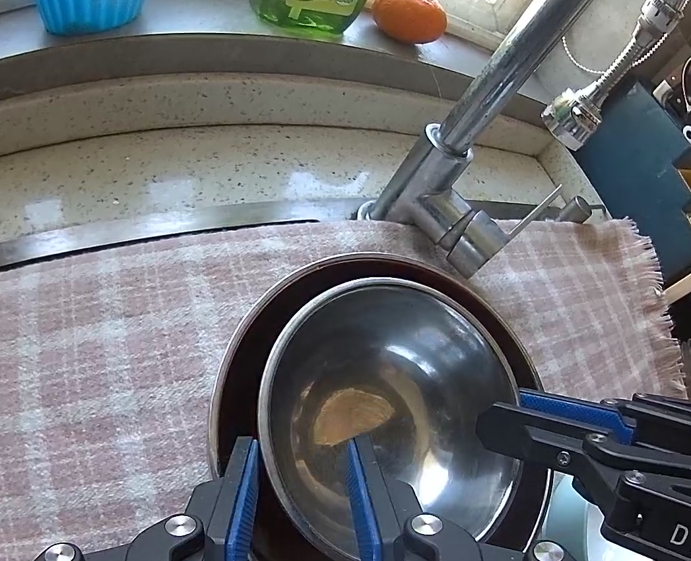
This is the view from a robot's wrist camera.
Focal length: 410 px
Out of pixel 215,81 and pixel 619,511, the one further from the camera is pixel 215,81.
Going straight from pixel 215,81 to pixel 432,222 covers 19.8 centimetres.
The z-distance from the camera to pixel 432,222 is 26.5 centimetres.
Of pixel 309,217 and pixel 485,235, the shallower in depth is pixel 485,235.
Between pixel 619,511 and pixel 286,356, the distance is 11.2 centimetres.
